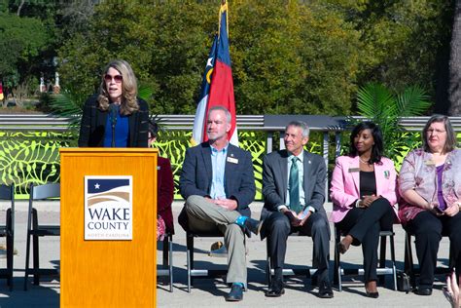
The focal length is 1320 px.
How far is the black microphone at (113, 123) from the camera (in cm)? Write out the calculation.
Edge pixels: (113, 104), (111, 147)
Real span parallel to the image plane: about 30.7 cm
Span in the image = sqrt((113 - 111)^2 + (147 - 104)^2) = 43 px
Distance = focal length * real span / span in the image = 1320 * 30.7 / 43 = 942.4 cm
